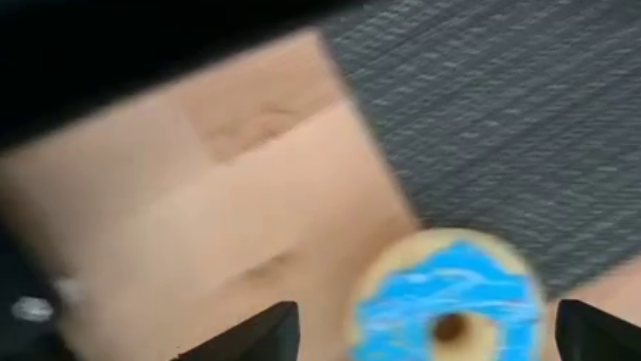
Is the blue donut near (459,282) still farther away than 100 millimetres along the line the tool tip is pointing? Answer yes or no.
no

Operator question: is the blue donut on the right of the gripper? Answer yes or no.
yes

